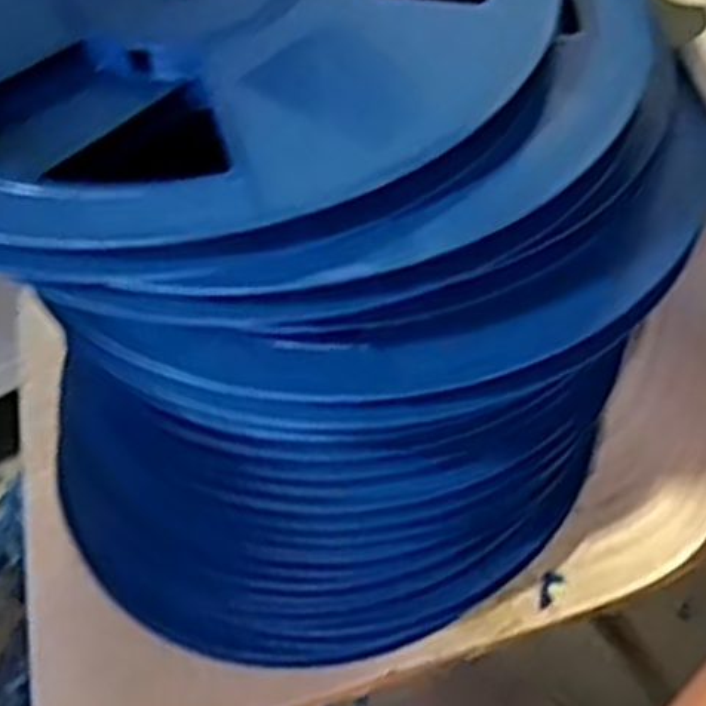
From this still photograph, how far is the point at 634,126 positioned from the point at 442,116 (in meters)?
0.096

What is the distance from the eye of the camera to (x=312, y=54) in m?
0.432

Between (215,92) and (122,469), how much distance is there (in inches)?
9.81

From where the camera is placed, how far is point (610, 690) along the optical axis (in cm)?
96.6

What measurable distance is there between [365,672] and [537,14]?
0.365m

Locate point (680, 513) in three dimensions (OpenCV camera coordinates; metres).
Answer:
(0.180, 0.088, 0.604)

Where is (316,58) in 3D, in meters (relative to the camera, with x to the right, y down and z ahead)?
(-0.014, -0.118, 0.430)

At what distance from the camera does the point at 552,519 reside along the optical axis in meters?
0.621

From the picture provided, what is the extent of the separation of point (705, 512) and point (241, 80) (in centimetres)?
34.6

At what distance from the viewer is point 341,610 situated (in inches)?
24.03

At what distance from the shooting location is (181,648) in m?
0.636

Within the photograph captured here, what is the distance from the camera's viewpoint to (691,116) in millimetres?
507

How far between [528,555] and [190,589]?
0.609ft

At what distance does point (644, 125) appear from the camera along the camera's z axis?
46.7 centimetres

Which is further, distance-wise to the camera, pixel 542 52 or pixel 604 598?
pixel 604 598

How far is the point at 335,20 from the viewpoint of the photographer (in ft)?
1.462

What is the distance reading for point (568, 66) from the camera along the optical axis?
45.3cm

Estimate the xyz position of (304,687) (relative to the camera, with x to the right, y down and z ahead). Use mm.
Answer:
(-24, 176, 608)

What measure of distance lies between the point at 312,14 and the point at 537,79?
98 mm
